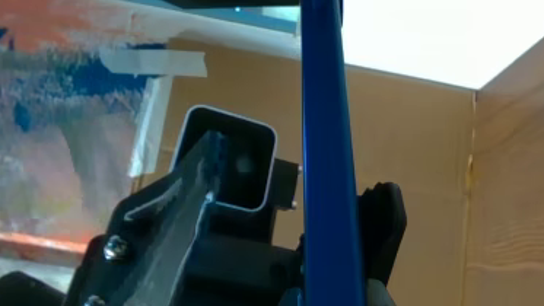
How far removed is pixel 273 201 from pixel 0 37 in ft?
2.839

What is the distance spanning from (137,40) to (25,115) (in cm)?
23.3

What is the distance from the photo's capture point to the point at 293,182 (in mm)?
216

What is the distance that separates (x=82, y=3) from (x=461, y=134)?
0.757 meters

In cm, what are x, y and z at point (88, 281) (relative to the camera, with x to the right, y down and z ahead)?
(-5.7, 4.0, 15.4)

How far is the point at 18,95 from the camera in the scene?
87.0 centimetres

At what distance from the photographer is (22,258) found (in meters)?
0.811

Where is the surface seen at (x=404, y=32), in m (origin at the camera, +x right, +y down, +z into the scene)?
(0.224, -0.202, 0.776)

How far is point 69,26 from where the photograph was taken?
90.4 cm

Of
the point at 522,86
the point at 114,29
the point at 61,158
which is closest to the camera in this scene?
the point at 522,86

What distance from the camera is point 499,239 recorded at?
719 mm

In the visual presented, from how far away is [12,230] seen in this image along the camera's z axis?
81.9 cm

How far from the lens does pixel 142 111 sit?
34.48 inches

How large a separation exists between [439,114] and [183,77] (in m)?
0.492

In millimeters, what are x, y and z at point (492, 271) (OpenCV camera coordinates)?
(353, 191, 723)

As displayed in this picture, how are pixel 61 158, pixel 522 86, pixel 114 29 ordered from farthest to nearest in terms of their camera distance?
pixel 114 29 > pixel 61 158 > pixel 522 86

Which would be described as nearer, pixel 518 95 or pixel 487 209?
pixel 518 95

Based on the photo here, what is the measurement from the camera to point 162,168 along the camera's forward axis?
0.855 metres

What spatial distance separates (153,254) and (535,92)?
720 millimetres

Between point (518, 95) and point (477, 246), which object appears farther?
point (477, 246)

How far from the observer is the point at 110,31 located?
908 mm

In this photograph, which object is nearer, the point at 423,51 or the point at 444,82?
the point at 423,51

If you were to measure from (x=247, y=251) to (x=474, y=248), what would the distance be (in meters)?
0.729
